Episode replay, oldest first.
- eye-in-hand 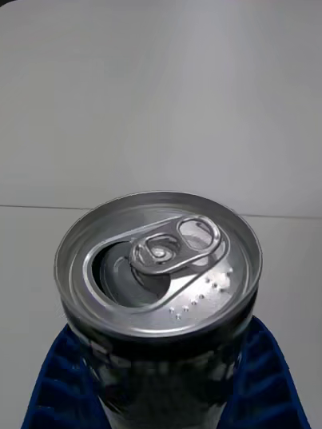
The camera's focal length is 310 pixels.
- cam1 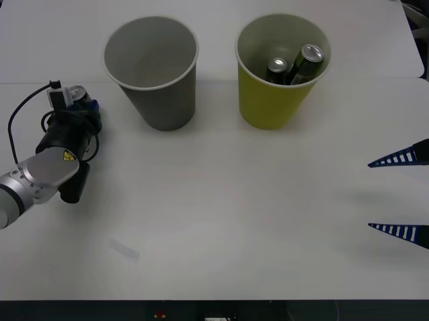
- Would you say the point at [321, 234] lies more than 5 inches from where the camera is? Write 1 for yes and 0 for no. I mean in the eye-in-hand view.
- 1
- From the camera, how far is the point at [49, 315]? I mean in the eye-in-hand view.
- The depth is 7.3 inches.
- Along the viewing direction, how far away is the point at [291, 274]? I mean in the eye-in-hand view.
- Somewhere near 7.7 inches.
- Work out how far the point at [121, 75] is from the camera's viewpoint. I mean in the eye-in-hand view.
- It's about 16.3 inches away.
